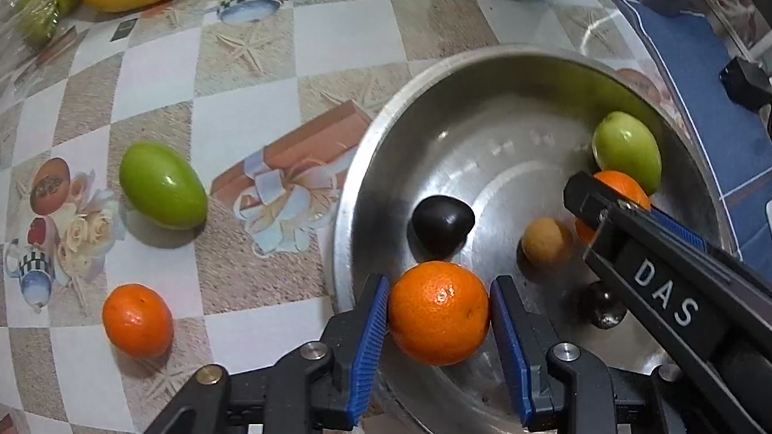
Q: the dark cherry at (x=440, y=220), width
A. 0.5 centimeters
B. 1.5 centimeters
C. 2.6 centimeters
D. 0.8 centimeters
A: C. 2.6 centimeters
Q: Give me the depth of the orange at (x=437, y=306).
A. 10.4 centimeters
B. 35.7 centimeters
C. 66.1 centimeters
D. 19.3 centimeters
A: A. 10.4 centimeters
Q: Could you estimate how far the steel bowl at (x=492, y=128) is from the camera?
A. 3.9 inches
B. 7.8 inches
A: B. 7.8 inches
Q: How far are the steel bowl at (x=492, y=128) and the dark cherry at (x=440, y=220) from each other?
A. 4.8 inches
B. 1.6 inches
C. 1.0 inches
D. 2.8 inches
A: D. 2.8 inches
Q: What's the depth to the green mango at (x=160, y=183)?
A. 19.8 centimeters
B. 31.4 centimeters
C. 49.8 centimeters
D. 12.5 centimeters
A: D. 12.5 centimeters
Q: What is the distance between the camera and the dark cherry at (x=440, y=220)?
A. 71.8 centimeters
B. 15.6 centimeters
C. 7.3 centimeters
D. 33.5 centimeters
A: B. 15.6 centimeters
